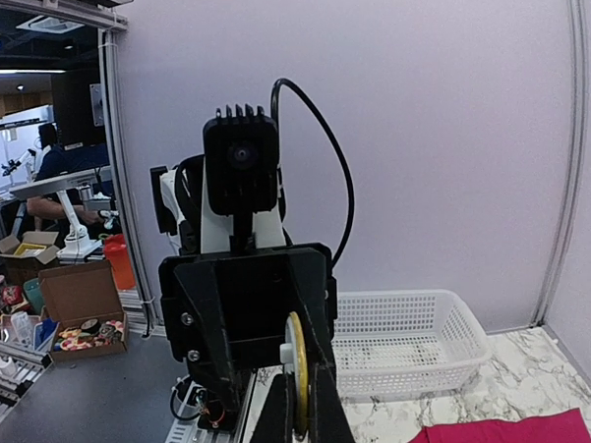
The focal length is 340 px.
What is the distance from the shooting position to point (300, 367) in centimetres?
8.7

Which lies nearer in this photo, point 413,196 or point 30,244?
point 413,196

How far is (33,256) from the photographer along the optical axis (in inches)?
80.19

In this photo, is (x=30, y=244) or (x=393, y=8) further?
(x=30, y=244)

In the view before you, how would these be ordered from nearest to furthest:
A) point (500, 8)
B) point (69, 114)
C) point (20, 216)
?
1. point (500, 8)
2. point (69, 114)
3. point (20, 216)

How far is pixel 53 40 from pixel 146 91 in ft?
14.945

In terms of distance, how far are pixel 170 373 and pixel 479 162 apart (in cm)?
78.5

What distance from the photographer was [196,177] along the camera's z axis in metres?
0.245

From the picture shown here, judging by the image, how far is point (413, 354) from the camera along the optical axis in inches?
26.59

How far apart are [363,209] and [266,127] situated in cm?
55.3

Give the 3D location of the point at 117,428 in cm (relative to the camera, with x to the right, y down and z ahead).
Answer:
(-32.1, 37.9, 47.8)

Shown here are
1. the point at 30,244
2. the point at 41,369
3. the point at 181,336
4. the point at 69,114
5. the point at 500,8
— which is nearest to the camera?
the point at 181,336

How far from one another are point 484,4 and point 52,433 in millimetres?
1191

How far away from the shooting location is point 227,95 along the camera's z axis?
24.55 inches

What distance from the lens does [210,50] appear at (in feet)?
1.943

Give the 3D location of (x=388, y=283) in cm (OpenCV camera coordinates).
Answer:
(21.3, 14.1, 74.5)

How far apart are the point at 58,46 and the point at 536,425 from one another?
5.434m

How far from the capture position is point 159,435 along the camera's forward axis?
0.478m

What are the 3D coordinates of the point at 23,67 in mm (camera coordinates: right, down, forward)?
(-3533, -2001, 3080)

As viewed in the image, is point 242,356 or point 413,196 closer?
point 242,356

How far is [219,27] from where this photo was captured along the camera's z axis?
1.890 ft

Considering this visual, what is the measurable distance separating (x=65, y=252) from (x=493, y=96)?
57.79 inches

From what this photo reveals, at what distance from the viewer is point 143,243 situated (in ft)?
2.443
